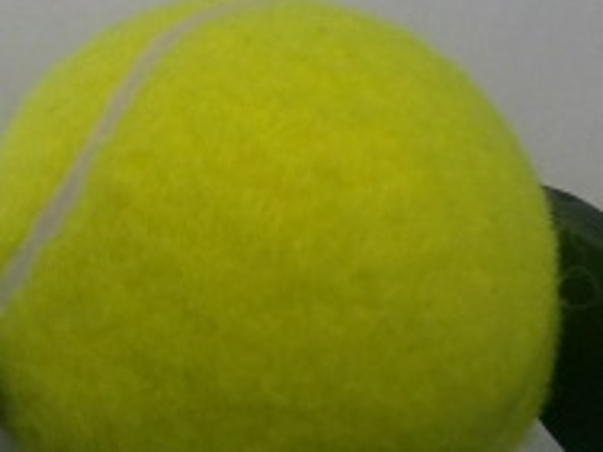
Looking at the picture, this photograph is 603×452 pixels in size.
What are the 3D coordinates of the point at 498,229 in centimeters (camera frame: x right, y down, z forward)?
(1.9, 0.0, 7.4)

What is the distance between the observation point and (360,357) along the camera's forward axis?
6.5 cm

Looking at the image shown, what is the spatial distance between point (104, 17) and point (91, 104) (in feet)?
0.203

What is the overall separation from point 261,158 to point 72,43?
69 millimetres

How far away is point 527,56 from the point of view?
0.532ft

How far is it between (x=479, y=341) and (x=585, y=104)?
11.1 cm

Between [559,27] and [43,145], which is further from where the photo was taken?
[559,27]

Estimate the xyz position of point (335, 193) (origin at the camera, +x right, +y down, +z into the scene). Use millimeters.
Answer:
(3, -3, 65)

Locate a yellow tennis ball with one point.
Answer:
[274, 293]

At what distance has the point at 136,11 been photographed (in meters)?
0.123

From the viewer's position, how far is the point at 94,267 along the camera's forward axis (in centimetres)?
6.3

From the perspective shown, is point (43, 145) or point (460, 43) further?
point (460, 43)

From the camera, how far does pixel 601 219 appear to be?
100 millimetres

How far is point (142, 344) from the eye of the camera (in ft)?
0.207

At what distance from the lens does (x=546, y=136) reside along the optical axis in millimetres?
159

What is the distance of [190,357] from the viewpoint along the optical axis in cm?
6.3

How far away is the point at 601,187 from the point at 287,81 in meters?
0.113
